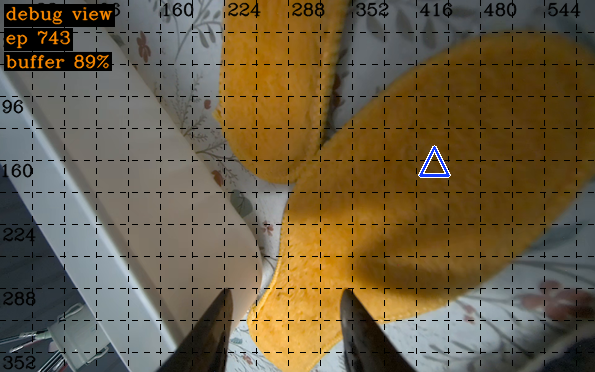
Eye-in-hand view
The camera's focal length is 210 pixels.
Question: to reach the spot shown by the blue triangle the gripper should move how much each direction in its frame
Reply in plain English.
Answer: Looks like 4.9 centimetres to the right, 6.2 centimetres up and 0.4 centimetres forward.

